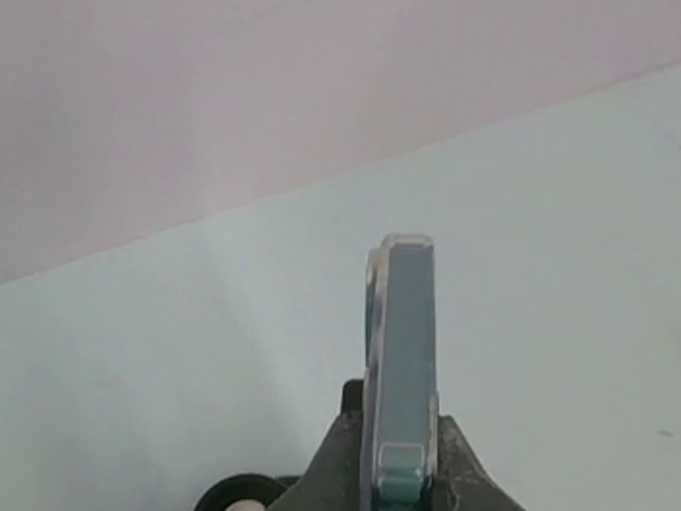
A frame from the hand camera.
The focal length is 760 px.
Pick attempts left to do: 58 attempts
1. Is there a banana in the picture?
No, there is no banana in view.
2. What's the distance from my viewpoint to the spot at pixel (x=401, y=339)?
~129 millimeters
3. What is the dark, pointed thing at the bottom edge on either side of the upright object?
It looks like the gripper's fingers.
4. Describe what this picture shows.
A dark gripper holds a slim blue-grey object with clear, shiny edges in front of a plain pale surface, with a pinkish area beyond it.
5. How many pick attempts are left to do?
There are 58 attempts left to do.
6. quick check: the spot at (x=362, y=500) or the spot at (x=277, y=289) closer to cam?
The spot at (x=362, y=500)
